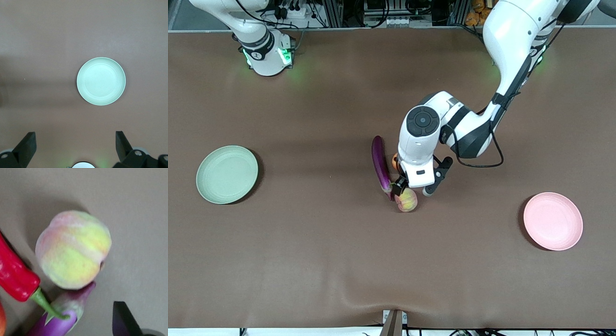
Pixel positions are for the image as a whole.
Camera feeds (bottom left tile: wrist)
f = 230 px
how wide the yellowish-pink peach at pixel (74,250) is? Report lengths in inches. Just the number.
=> 2.6
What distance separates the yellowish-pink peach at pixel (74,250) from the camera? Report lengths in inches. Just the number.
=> 8.2
